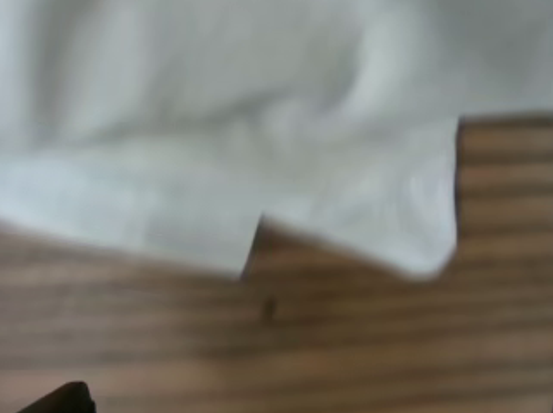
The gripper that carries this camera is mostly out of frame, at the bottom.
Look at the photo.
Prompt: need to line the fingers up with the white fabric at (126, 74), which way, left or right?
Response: left

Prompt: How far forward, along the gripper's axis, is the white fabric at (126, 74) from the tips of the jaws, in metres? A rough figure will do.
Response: 0.03

